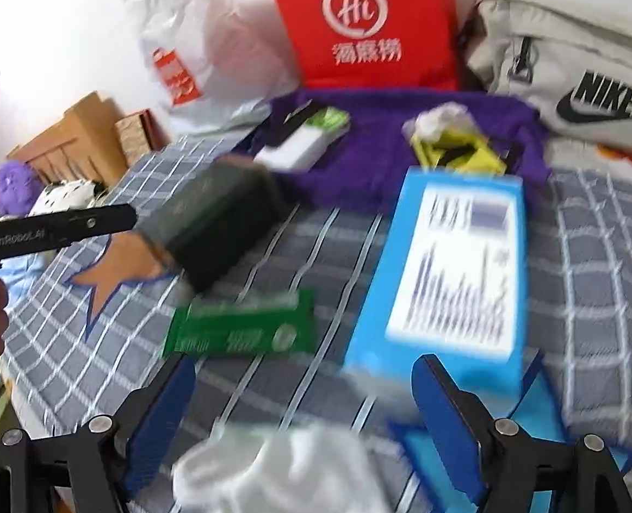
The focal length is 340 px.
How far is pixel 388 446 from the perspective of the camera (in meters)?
0.167

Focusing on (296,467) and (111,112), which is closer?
(296,467)

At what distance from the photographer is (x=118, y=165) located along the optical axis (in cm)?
89.8

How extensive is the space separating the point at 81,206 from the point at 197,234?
1140mm

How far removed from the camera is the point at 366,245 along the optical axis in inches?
10.92

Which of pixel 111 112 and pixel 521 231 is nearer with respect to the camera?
pixel 521 231

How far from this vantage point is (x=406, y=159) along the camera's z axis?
336mm

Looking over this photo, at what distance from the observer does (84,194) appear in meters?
1.061

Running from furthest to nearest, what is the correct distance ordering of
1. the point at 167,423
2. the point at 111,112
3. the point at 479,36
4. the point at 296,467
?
1. the point at 111,112
2. the point at 479,36
3. the point at 296,467
4. the point at 167,423

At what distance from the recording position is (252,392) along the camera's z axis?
0.213 meters

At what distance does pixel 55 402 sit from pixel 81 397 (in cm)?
4.0

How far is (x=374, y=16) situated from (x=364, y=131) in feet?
0.525

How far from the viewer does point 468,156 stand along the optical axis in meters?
0.294

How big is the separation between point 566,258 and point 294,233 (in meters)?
0.242

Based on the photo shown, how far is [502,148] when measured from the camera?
28.2 cm

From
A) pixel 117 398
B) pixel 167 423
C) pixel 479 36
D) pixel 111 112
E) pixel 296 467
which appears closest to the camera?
pixel 167 423

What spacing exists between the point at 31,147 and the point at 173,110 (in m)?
1.246

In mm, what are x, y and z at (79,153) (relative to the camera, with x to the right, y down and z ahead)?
(-854, -386, 953)

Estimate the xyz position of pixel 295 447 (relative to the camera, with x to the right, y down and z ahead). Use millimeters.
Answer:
(-10, 100, 154)

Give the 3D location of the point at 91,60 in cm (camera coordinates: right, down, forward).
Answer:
(-66.0, -59.7, 70.2)

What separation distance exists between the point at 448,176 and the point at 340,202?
0.110m

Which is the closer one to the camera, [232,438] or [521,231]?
[232,438]

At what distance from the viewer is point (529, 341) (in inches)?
7.29
